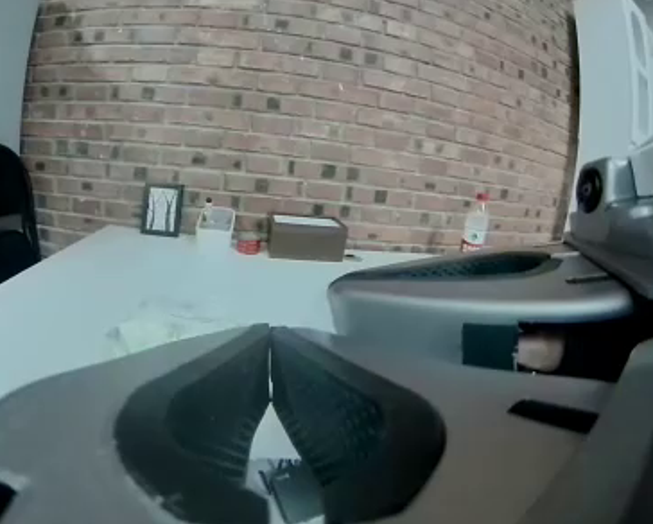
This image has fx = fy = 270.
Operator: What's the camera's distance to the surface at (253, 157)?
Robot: 68.7 centimeters
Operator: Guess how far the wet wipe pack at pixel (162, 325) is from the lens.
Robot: 27.4 centimeters
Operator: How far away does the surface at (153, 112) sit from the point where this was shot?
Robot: 55.8 centimeters
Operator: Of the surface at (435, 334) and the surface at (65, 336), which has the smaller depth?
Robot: the surface at (435, 334)
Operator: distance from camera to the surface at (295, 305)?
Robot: 50.6 centimeters
